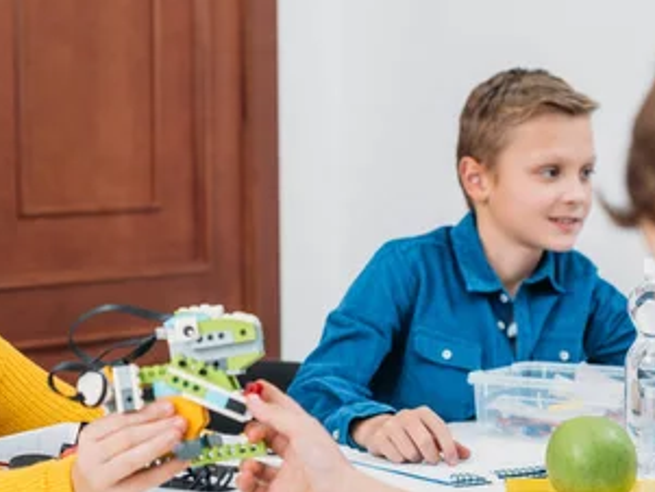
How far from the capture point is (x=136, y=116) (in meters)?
3.17

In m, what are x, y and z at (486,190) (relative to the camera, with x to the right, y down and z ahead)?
(0.26, -0.09, 2.47)

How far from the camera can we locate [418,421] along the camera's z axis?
1.69 metres

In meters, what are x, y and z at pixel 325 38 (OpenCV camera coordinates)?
(-0.01, -0.52, 3.66)

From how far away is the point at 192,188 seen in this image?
3.34 m

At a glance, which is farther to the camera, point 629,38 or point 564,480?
point 629,38

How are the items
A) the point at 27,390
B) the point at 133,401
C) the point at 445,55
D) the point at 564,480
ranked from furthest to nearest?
1. the point at 445,55
2. the point at 27,390
3. the point at 564,480
4. the point at 133,401

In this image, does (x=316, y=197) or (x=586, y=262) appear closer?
(x=586, y=262)

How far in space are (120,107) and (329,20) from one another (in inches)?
29.6

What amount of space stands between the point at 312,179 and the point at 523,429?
6.09 ft

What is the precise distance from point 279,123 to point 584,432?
2241 millimetres

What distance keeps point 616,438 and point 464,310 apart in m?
0.98

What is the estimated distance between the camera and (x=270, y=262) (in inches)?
138

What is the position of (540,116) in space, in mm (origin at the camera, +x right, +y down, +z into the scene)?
(350, -213, 2443)

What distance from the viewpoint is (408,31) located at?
362 centimetres

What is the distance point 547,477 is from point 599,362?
0.94 meters

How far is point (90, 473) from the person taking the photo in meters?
1.19

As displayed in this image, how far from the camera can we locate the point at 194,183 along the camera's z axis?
3.34 meters

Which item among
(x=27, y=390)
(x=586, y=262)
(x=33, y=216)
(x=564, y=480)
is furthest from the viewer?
(x=33, y=216)

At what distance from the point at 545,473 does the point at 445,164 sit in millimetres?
2073

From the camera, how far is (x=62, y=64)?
2.98 metres

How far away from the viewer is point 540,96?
243cm

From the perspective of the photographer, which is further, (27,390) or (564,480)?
(27,390)
